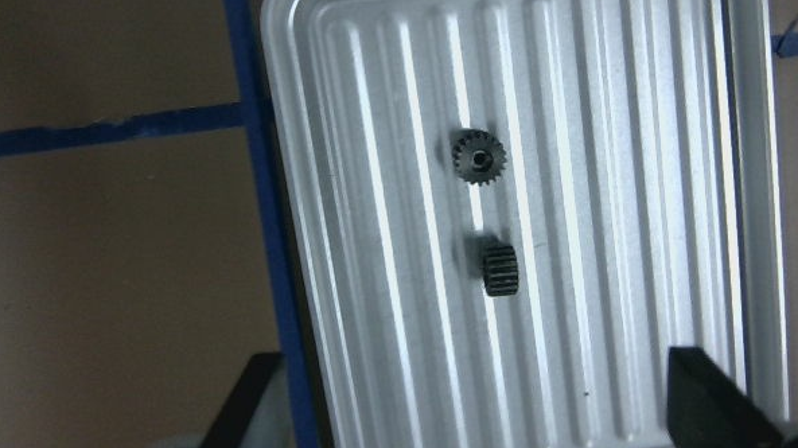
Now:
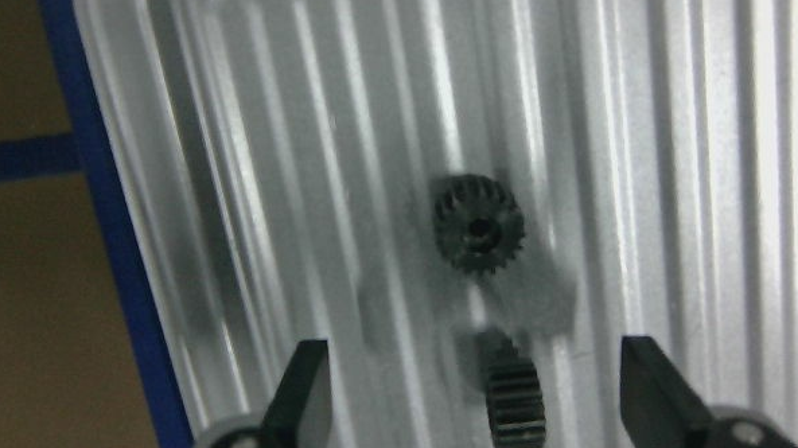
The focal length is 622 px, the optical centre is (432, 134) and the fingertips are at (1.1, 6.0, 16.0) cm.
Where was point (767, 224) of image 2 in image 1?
[648, 159]
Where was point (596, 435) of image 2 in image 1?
[550, 299]
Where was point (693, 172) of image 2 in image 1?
[603, 129]
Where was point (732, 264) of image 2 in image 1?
[629, 186]
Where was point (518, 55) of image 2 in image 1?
[502, 59]
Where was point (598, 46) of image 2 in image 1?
[546, 54]
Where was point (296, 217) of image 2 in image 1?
[371, 154]
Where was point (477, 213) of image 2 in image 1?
[479, 147]
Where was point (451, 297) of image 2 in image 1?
[461, 206]
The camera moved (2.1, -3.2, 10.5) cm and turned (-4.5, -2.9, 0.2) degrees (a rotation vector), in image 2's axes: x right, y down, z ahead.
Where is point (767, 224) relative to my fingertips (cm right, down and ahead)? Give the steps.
Same point in image 1: (648, 159)
Lens distortion: small
Corrected for the turn = (648, 159) rotated by (4.5, 2.9, -0.2) degrees = (684, 109)
Parallax in y = 109 − 224 = -115 px
Pixels from centre = 109 − 134 = -25 px
Depth = (focal length × move down − pixels from centre × move ahead) / parallax = (622 × (-3.2) − (-25) × 10.5) / (-115) = (-1990.4 − (-262.5)) / (-115) = -1727.9 / (-115) = 15.0 cm
Right of the camera = (x − centre x) × depth / focal length = (767 − 432) × 15.0 / 622 = 8.1 cm
Down from the camera = (y − centre y) × depth / focal length = (224 − 134) × 15.0 / 622 = 2.2 cm
Offset = (right, down, depth) − fingertips = (8.1, 2.2, 15.0) − (1.1, 6.0, 16.0) = (7.0, -3.8, -1.0) cm
Would the fingertips close on that exact spot? no
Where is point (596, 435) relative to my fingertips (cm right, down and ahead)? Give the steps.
Same point in image 1: (550, 299)
Lens distortion: small
Corrected for the turn = (550, 299) rotated by (4.5, 2.9, -0.2) degrees = (581, 249)
Parallax in y = 249 − 435 = -186 px
Pixels from centre = 249 − 134 = 115 px
Depth = (focal length × move down − pixels from centre × move ahead) / parallax = (622 × (-3.2) − 115 × 10.5) / (-186) = (-1990.4 − 1207.5) / (-186) = -3197.9 / (-186) = 17.2 cm
Right of the camera = (x − centre x) × depth / focal length = (596 − 432) × 17.2 / 622 = 4.5 cm
Down from the camera = (y − centre y) × depth / focal length = (435 − 134) × 17.2 / 622 = 8.3 cm
Offset = (right, down, depth) − fingertips = (4.5, 8.3, 17.2) − (1.1, 6.0, 16.0) = (3.4, 2.3, 1.2) cm
Would the fingertips close on that exact spot? no
